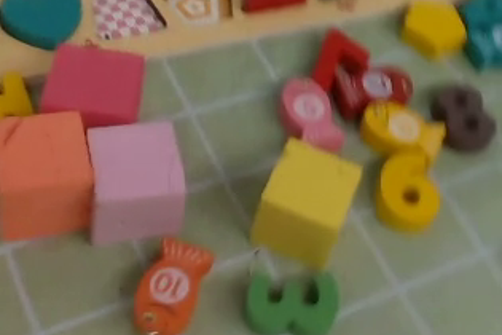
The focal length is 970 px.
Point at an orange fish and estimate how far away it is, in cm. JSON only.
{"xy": [174, 291], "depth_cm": 37.7}
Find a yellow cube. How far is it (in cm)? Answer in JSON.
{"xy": [308, 201], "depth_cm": 39.1}
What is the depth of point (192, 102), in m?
0.452
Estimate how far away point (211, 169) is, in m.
0.430
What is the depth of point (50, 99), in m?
0.393
